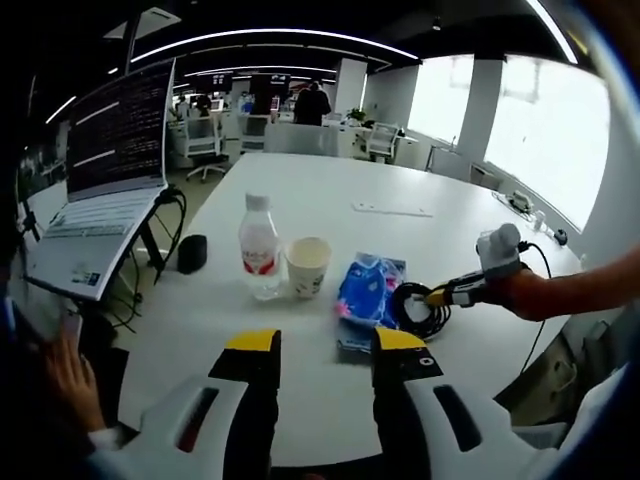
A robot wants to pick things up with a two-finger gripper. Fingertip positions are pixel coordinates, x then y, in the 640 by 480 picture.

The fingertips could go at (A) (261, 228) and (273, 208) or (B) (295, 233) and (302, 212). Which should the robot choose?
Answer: A

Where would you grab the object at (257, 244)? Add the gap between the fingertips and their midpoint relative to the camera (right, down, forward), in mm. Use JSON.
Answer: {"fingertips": [[236, 218], [278, 220]], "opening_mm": 52, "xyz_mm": [-81, -22, 237]}

